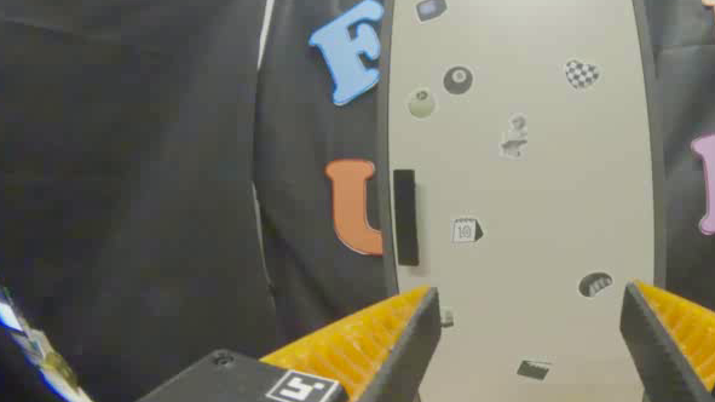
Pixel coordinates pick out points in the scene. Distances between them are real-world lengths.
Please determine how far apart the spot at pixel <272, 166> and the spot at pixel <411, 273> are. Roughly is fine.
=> 585 mm.
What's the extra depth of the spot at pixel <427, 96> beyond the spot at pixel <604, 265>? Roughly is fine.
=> 76 mm.
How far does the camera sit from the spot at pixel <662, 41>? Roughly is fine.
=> 493 mm.
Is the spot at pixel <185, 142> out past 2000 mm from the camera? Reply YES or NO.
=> NO.
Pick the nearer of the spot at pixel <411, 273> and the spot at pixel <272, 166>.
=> The spot at pixel <411, 273>.
